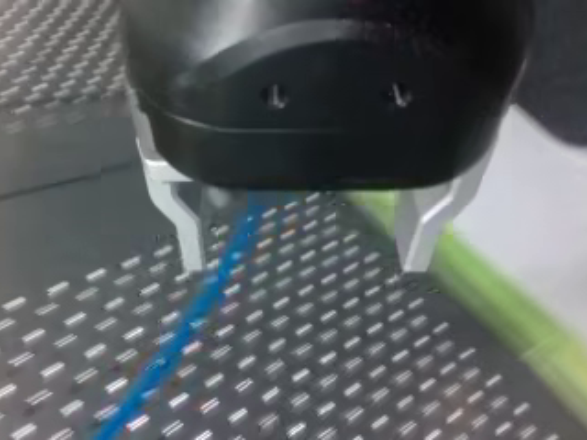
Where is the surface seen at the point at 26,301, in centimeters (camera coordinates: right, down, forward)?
(-12.6, 3.8, 25.5)

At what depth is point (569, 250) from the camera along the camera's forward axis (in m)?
0.45

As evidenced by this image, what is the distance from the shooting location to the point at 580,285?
41.7 centimetres

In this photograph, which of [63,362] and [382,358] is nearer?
[63,362]

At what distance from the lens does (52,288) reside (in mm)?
265

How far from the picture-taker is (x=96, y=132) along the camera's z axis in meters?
0.36

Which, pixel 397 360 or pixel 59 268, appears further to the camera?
pixel 397 360

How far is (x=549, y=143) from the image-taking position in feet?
1.89

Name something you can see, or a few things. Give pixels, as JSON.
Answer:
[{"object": "cable", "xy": [200, 305]}]

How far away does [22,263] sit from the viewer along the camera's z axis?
0.27m

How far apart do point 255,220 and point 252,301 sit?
0.06 metres

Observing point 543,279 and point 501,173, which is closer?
point 543,279

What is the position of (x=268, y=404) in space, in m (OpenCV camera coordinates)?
(-0.012, 0.087, 0.260)

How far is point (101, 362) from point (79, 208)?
0.10 meters

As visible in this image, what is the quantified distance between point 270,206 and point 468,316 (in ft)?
0.46

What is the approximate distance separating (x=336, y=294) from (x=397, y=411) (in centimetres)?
7.4

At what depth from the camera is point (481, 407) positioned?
0.30 meters

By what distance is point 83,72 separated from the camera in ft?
1.31
